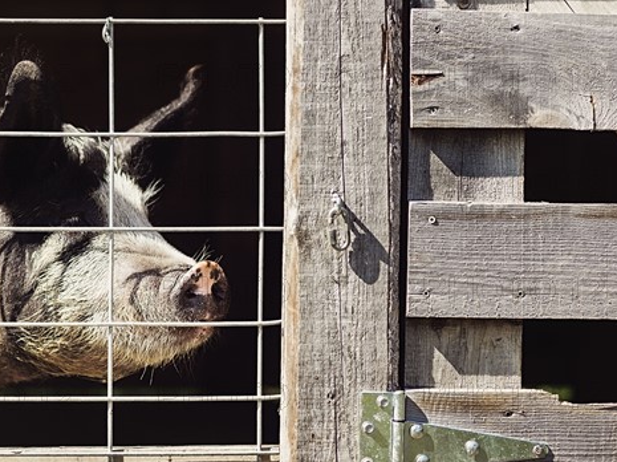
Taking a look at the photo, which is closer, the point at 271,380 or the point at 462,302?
the point at 462,302

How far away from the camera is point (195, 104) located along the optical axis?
3.72 meters

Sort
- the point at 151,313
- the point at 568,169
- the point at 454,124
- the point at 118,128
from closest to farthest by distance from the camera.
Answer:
1. the point at 454,124
2. the point at 151,313
3. the point at 118,128
4. the point at 568,169

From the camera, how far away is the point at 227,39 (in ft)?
20.8

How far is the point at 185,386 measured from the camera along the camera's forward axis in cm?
662

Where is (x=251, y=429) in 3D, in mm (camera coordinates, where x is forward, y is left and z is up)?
(6456, 294, -1023)

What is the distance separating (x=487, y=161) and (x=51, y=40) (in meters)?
4.44

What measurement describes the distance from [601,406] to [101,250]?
1601 mm

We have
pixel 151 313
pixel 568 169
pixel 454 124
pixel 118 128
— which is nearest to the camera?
pixel 454 124

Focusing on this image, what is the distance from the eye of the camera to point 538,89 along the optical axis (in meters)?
2.09

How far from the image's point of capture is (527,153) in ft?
21.5

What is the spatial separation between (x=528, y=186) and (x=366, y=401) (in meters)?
4.67

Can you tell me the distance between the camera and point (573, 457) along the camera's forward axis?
6.96 ft

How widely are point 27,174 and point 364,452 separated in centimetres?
155

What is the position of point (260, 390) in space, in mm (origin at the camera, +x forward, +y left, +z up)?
(2207, 84, -282)

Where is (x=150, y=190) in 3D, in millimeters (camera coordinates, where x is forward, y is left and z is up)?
(3718, 468, 120)

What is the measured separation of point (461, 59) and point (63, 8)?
4466mm

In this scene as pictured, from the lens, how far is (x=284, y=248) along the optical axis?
2.15 metres

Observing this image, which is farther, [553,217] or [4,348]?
[4,348]

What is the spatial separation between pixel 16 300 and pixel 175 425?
11.6ft

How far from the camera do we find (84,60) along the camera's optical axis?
631cm

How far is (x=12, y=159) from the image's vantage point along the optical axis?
3.22 m

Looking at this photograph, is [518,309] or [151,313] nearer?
[518,309]
